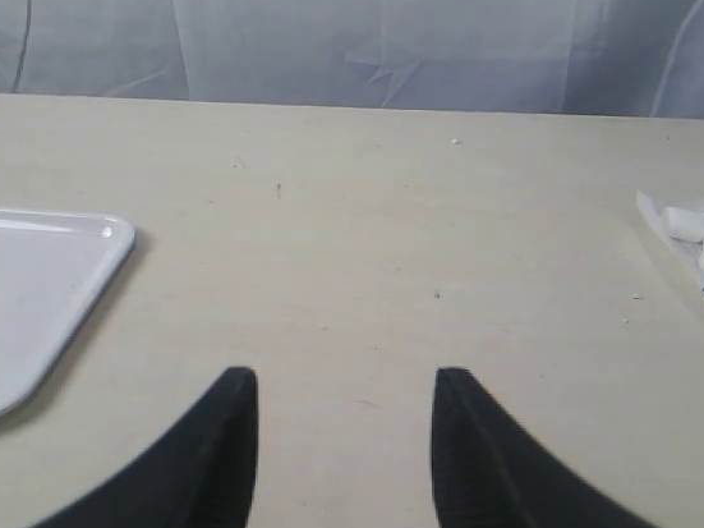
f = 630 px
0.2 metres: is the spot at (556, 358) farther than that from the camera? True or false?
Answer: True
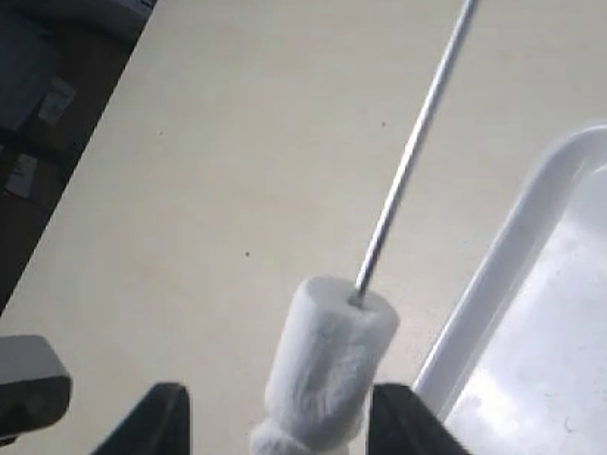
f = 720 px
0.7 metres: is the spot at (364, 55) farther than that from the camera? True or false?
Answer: False
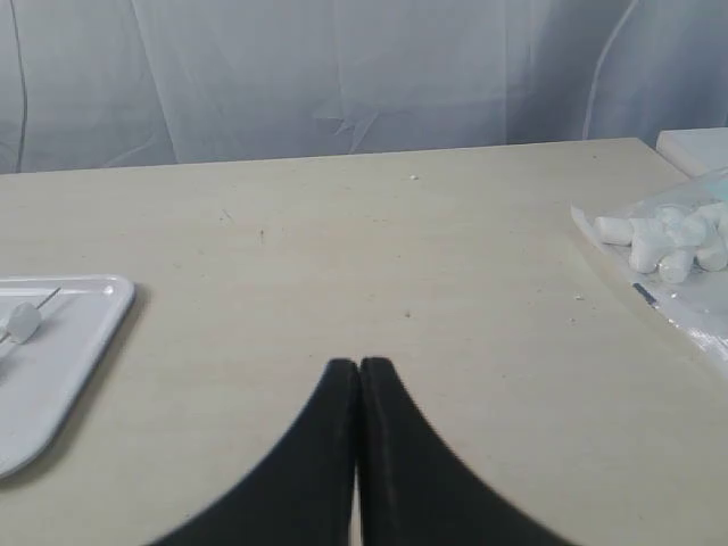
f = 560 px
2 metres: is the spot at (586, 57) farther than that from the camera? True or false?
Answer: False
